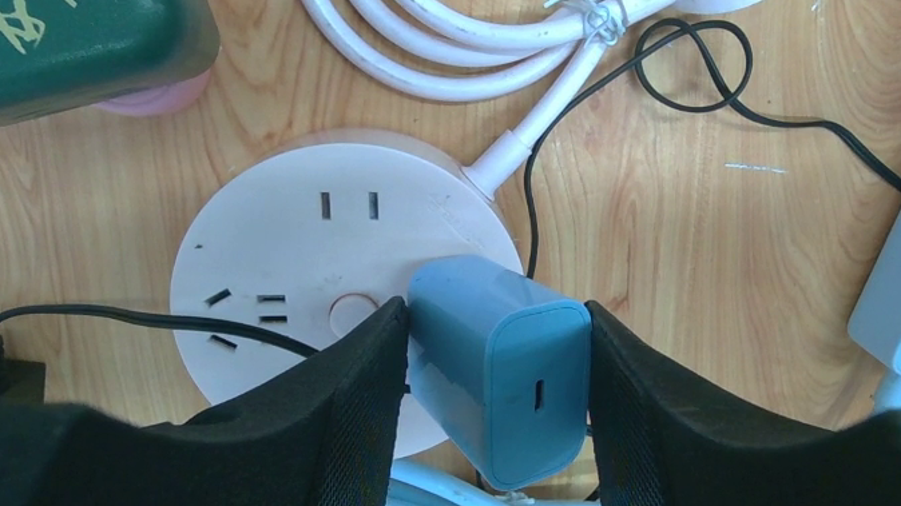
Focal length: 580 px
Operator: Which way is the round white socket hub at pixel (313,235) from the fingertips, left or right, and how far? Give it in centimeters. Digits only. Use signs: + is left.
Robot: 5.0
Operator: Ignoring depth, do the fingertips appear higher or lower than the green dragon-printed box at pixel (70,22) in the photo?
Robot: Lower.
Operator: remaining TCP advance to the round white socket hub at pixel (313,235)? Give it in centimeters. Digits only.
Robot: 1.7
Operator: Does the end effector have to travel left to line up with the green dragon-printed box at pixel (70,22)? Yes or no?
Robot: Yes.
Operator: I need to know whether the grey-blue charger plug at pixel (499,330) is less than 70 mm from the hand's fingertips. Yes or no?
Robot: Yes.
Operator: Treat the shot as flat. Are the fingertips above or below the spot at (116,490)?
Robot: Above.
